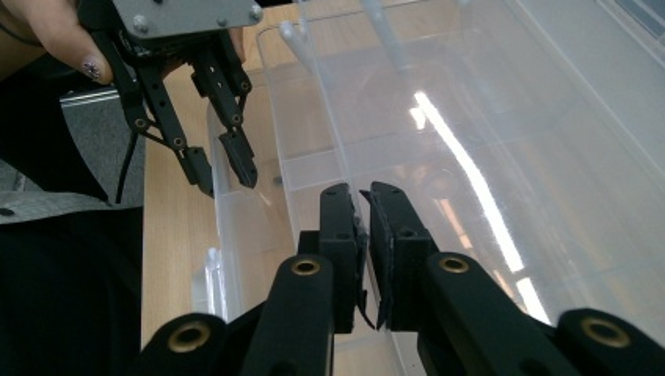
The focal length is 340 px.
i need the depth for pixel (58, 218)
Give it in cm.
32.2 cm or so.

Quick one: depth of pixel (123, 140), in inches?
The camera is 45.6 in from pixel (123, 140).

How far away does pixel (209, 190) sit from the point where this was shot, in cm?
Pixel (209, 190) sits about 21.9 cm away.

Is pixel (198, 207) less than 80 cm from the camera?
Yep.

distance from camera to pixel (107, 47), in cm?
Somewhere near 17.7 cm.

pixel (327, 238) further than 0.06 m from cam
Yep.

